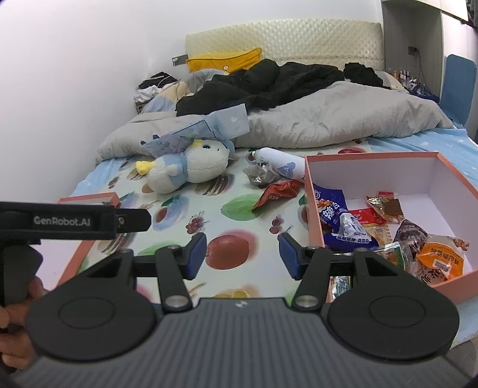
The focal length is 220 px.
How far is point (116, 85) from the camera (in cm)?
148.2
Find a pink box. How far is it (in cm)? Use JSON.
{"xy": [424, 173], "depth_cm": 39.2}
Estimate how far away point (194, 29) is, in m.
1.702
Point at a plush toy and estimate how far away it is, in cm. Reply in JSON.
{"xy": [205, 159], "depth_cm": 55.1}
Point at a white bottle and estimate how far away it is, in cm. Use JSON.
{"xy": [291, 166], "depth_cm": 52.9}
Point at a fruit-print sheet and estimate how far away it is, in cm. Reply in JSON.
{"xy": [243, 264], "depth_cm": 37.5}
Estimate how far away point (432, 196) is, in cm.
39.4
